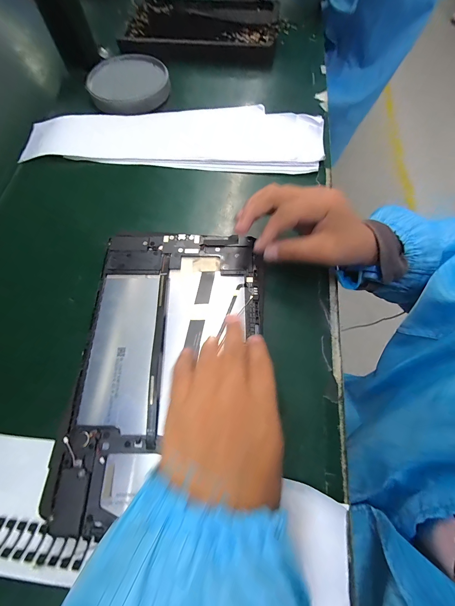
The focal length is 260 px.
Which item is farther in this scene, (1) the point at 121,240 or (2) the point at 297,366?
(1) the point at 121,240

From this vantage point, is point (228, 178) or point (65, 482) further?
point (228, 178)

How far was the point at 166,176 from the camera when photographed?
0.314 meters

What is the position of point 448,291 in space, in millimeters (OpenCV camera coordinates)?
(188, -10, 220)

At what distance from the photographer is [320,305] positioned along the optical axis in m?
0.250

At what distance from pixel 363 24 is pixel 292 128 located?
41.5cm

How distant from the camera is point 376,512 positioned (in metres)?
0.197

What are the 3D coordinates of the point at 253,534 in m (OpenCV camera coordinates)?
(0.011, 0.100, 0.112)

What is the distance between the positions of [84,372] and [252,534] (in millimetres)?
169

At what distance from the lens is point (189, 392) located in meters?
0.150

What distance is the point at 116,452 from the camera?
19.2 cm

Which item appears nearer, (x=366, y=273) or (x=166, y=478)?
(x=166, y=478)

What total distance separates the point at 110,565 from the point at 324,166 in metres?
0.384

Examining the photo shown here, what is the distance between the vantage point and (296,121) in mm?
331

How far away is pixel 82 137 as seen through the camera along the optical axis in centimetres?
35.2

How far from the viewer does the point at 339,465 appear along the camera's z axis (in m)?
0.200

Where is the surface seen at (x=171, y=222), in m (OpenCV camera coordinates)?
(-0.063, -0.091, 0.291)

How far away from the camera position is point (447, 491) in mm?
143

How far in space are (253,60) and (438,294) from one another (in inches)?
16.19

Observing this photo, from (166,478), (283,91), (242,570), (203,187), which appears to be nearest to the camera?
(242,570)

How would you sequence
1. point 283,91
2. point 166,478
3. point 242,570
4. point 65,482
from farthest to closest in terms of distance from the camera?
point 283,91
point 65,482
point 166,478
point 242,570

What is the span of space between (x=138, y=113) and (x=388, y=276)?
0.368m

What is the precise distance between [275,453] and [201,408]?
4.6cm
